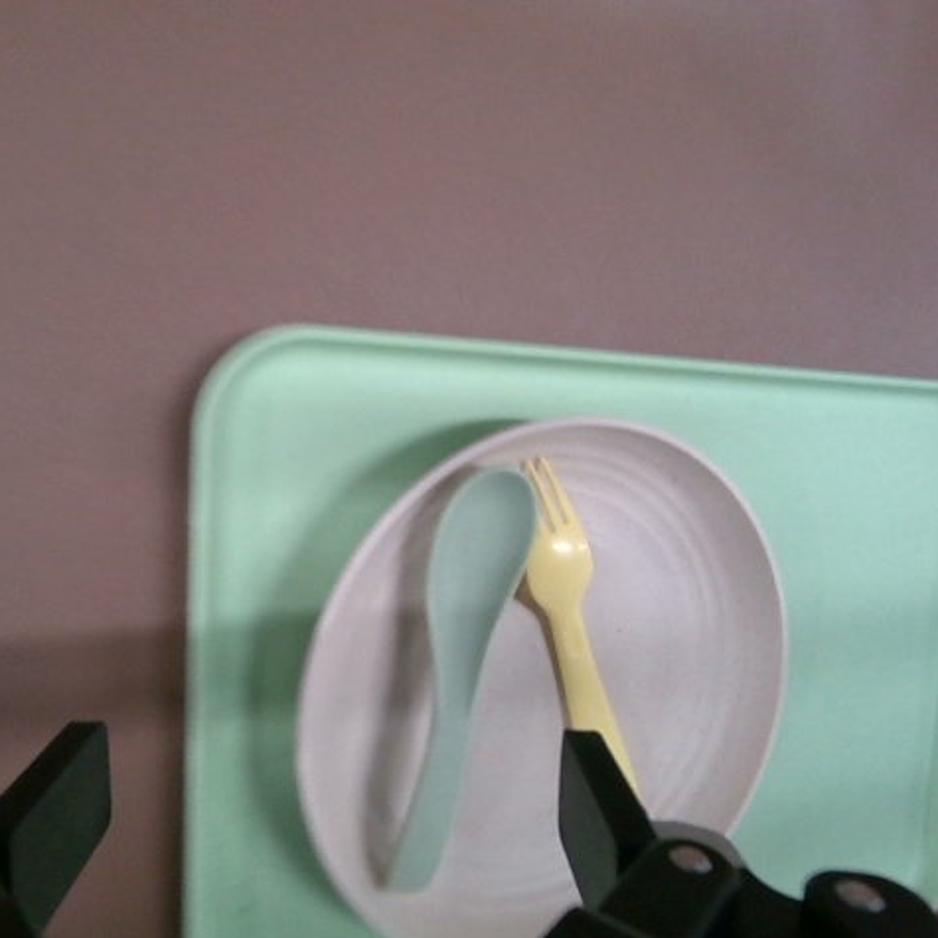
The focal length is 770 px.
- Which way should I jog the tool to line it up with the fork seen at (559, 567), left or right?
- For the fork seen at (559, 567), it's right.
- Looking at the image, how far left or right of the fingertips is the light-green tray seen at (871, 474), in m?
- Estimate: 0.233 m right.
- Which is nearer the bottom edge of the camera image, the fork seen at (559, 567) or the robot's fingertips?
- The robot's fingertips are nearer the bottom of the camera image than the fork seen at (559, 567).
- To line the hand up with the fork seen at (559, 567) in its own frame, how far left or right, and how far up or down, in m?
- It's 0.071 m right and 0.024 m up.
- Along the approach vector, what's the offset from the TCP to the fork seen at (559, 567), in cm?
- I'd say 10.4 cm.
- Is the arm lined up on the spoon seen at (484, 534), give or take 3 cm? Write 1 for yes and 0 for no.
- 0
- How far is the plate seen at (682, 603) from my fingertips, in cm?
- Distance is 18.5 cm.
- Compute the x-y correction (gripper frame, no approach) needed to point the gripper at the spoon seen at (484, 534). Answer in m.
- You'd move 0.043 m right and 0.038 m up.
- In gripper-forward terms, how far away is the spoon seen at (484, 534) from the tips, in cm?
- Around 8.9 cm to go.
